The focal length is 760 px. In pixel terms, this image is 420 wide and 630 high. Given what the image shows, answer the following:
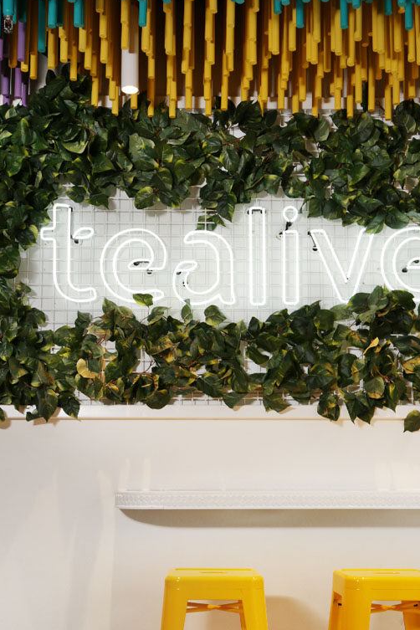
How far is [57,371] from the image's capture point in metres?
3.01

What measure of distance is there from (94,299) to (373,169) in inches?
49.4

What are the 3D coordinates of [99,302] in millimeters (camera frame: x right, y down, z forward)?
(-451, -50, 3121)

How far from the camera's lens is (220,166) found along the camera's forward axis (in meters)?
3.19

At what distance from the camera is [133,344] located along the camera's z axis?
302 centimetres

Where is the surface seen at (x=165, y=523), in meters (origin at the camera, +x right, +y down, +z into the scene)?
(-0.18, 0.83, 2.97)

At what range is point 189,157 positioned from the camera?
3180 mm

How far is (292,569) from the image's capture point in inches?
117

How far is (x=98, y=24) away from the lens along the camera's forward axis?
273cm

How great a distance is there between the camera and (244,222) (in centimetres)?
322

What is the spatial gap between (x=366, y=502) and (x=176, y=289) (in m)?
1.13

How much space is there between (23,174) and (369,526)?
6.54 ft

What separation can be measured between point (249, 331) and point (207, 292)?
0.79ft

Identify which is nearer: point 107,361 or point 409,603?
point 409,603

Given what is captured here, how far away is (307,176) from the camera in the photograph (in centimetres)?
321

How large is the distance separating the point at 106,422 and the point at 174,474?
34 cm

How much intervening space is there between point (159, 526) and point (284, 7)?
1.93 metres

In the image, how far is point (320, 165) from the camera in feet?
10.5

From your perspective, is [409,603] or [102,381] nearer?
[409,603]

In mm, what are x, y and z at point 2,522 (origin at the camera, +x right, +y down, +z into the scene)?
(-832, 829, 2962)
